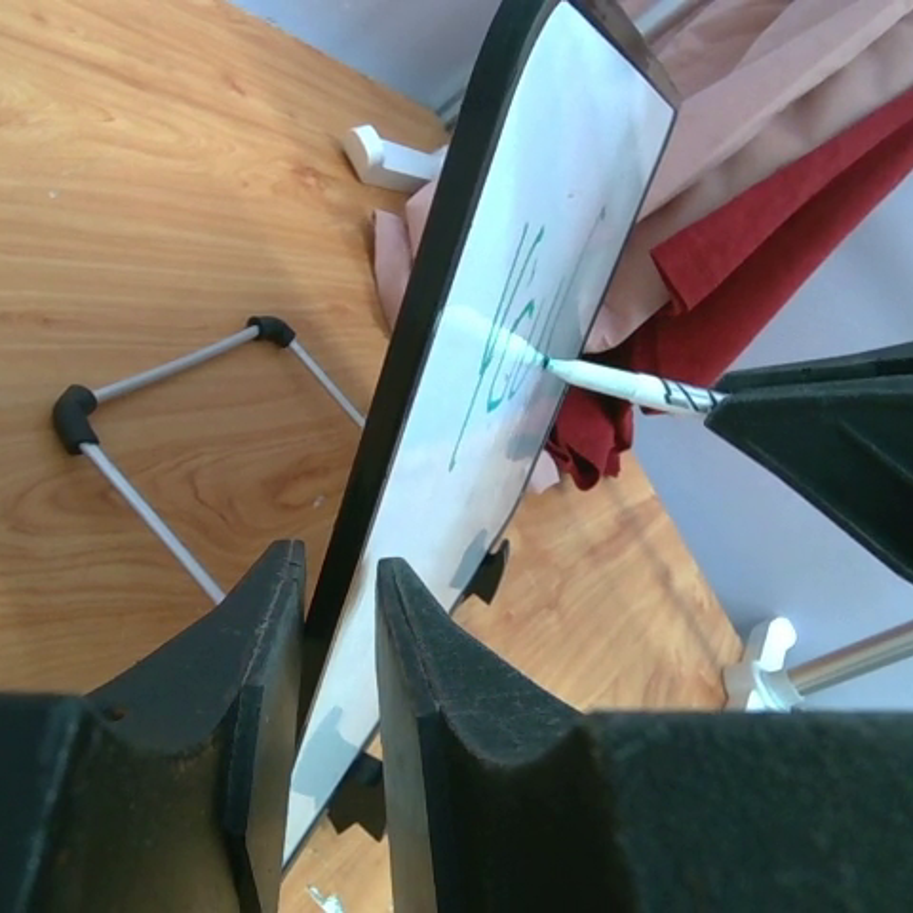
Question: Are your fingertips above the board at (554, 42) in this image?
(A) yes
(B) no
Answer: (B)

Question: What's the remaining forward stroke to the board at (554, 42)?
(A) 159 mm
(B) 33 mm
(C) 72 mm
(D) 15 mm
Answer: (B)

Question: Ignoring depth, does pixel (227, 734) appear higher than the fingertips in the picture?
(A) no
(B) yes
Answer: (A)

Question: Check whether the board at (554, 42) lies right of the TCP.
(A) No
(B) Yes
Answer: (B)

